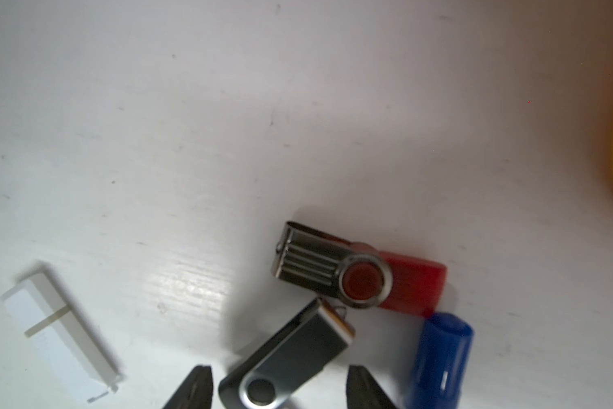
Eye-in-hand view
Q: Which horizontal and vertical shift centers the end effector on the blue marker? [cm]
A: 5.5 cm right, then 0.1 cm down
